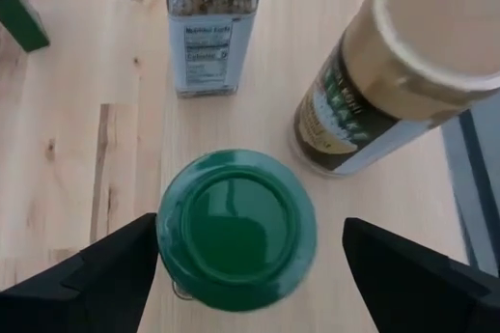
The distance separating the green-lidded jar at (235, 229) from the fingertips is 2.6 cm.
